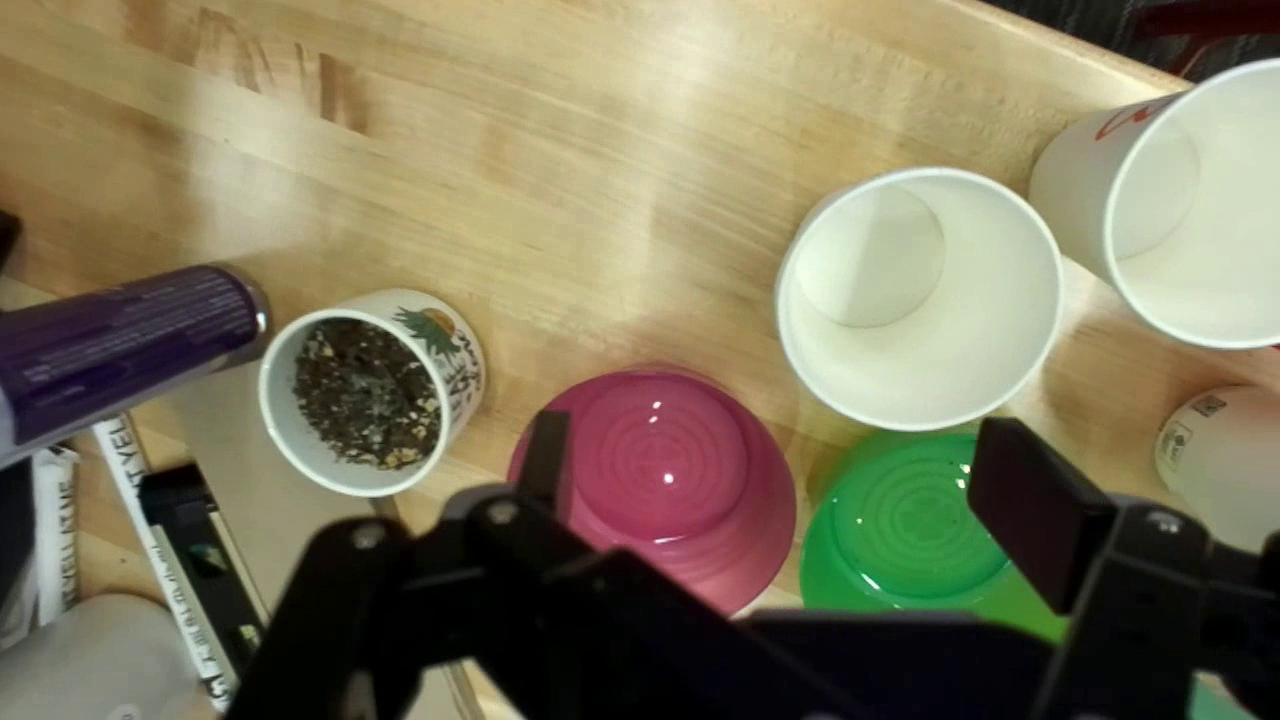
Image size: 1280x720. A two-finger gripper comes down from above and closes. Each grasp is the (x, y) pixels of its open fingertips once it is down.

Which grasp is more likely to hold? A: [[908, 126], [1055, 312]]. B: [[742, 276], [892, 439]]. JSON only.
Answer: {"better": "B", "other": "slips"}

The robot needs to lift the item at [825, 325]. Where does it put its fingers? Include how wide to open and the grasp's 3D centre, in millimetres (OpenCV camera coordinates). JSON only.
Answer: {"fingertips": [[771, 235], [977, 411]], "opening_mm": 89, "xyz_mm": [77, -12, 240]}

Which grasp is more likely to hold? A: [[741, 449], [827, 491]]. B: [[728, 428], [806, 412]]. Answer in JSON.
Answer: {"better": "A", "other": "blocked"}

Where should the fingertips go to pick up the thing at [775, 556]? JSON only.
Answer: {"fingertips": [[737, 505], [812, 530]]}

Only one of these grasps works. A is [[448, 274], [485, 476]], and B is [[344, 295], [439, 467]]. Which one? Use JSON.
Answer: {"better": "B", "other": "slips"}

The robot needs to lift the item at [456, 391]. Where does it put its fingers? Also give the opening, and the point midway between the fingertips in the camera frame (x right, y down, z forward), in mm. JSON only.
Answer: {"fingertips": [[356, 288], [458, 458]], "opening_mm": 90, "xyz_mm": [-107, 7, 336]}

